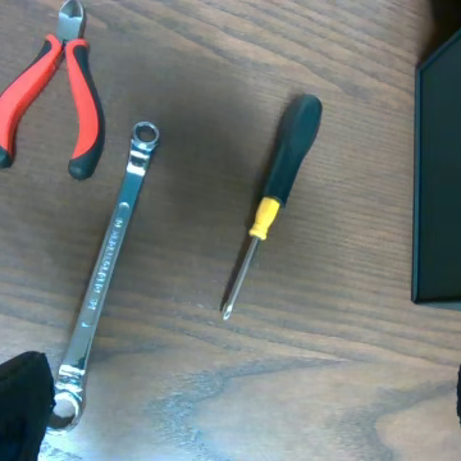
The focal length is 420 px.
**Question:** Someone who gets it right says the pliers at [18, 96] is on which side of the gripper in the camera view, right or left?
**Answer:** Left

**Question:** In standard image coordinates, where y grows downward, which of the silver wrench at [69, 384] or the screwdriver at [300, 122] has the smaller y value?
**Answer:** The screwdriver

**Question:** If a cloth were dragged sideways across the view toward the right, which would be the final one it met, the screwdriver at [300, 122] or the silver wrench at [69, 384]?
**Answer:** The screwdriver

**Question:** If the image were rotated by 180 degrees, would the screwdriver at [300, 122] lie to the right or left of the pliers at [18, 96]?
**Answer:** Left

